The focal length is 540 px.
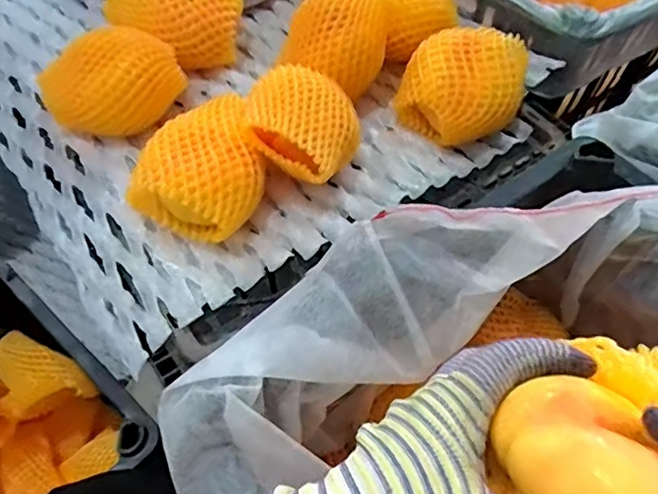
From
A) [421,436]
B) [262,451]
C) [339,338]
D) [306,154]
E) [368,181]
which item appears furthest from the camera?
[368,181]

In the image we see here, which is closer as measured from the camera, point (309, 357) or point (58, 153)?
point (309, 357)

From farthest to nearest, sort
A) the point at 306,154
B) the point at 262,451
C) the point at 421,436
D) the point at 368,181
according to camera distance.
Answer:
the point at 368,181 → the point at 306,154 → the point at 262,451 → the point at 421,436

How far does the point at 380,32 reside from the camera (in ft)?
1.441

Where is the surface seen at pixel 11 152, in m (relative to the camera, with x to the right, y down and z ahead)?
(-0.268, -0.080, 0.457)

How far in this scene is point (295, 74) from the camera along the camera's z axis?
1.315ft

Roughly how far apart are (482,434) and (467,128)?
283 millimetres

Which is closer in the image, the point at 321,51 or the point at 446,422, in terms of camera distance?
the point at 446,422

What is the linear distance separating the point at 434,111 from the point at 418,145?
0.110ft

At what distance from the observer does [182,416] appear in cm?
28.3

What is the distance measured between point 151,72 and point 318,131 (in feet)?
0.498

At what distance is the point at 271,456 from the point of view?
0.919 feet

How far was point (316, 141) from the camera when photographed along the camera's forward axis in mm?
375

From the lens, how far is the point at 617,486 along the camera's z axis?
18.4 cm

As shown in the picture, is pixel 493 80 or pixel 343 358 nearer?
pixel 343 358

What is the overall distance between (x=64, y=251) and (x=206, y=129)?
0.143 m

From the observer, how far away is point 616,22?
0.481 metres

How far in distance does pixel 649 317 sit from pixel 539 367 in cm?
20.4

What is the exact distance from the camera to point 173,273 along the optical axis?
371mm

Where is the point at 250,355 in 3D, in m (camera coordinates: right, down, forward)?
(-0.043, 0.060, 0.297)

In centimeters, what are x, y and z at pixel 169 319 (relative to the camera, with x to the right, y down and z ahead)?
(-10.7, 4.9, 36.4)

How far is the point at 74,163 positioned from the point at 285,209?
179mm

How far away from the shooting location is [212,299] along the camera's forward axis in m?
0.367
